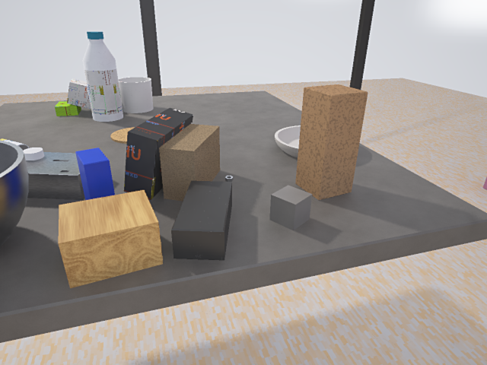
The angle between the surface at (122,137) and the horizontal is 1 degree.
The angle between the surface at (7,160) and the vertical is 6 degrees.
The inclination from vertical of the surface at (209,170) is 0 degrees.
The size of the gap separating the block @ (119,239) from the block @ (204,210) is 0.4 in.
